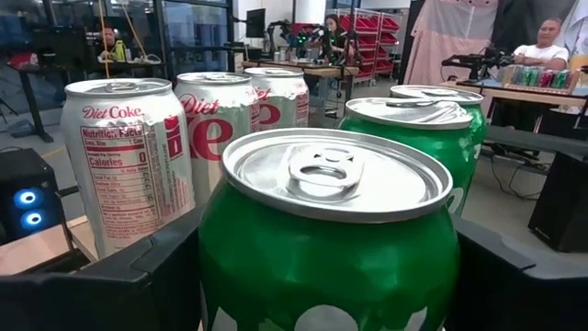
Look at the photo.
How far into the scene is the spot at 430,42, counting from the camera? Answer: Around 3.84 m.
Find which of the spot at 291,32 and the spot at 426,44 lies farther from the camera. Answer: The spot at 426,44.
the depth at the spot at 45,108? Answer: Around 3.51 m.
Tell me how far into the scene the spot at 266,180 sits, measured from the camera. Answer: Around 0.07 m.
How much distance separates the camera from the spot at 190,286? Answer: Around 0.07 m.
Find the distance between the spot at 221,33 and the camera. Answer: Around 4.68 m.
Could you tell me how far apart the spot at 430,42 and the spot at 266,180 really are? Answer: Around 4.46 m.
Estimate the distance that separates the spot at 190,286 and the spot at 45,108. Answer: Around 4.55 m.
